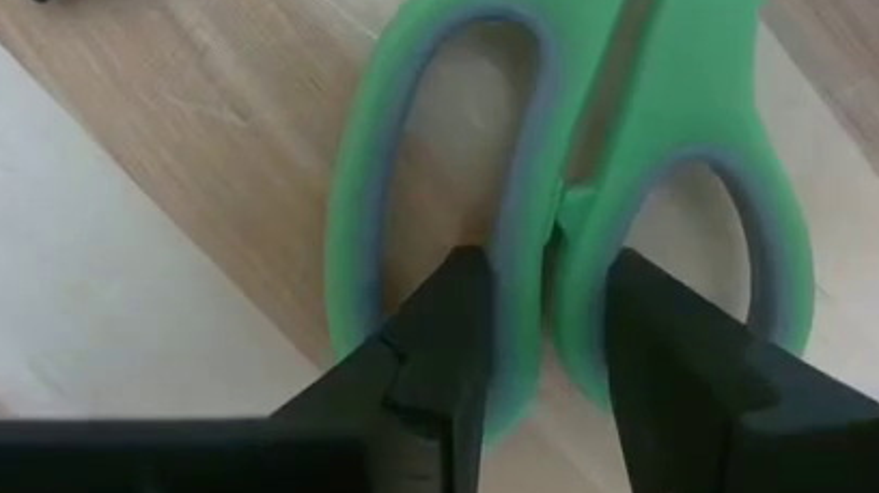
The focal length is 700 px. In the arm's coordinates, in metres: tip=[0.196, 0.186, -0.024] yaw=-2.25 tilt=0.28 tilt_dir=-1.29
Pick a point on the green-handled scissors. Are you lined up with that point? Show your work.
Green-handled scissors: at (684, 76)
Spot straight below the gripper: (538, 275)
Error right in the image: about 0.018 m
Error up in the image: about 0.031 m
Image right, in the arm's axes = (cos(yaw), sin(yaw)) = (cos(-2.25), sin(-2.25)) = (-0.628, -0.778)
Image up, in the arm's axes = (-sin(yaw), cos(yaw)) = (0.778, -0.628)
Move = error right * image right + error up * image up = 0.018 * (-0.628, -0.778) + 0.031 * (0.778, -0.628) = (0.013, -0.033) m
Target = tip + move = (0.196, 0.186) + (0.013, -0.033) = (0.209, 0.153) m
Distance to move = sqrt(0.013^2 + (-0.033)^2) = 0.035 m
Lined up (within 0.02 m)? 0.035 >= 0.02, so no
